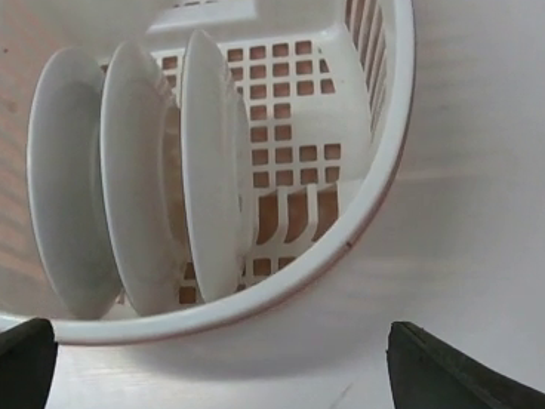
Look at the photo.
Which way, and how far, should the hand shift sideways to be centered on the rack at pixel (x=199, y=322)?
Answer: left by 1.9 cm
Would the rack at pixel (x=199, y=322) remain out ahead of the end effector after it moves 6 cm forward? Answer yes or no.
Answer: yes
